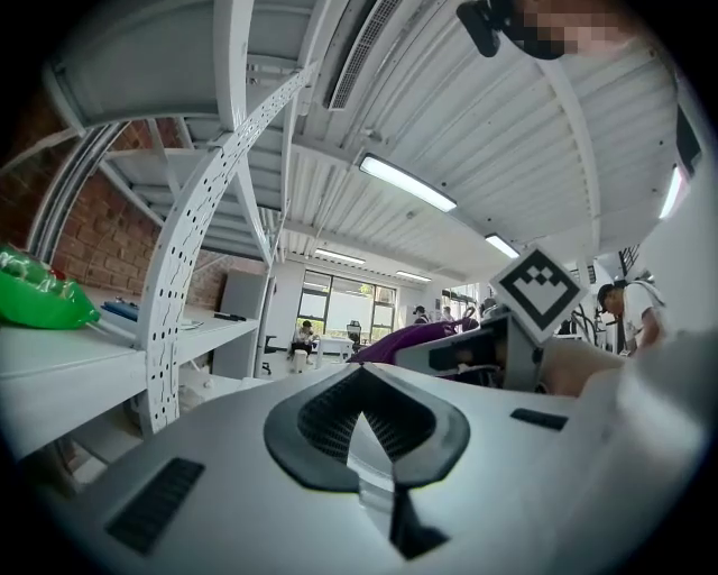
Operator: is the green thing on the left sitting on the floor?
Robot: No, it's on a shelf.
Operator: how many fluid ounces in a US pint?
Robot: 16 fl oz
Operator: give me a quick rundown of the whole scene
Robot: Fisheye view of a bright indoor workspace, with a white metal shelving unit on the left against a brick wall. A green item sits on the shelf, and a few people are in the background near the windows and off to the right. Part of the gripper or its housing fills the bottom of the frame.
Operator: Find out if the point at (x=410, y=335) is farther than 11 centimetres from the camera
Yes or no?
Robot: Yes.
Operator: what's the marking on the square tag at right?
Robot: A black-and-white pixelated fiducial-style pattern.
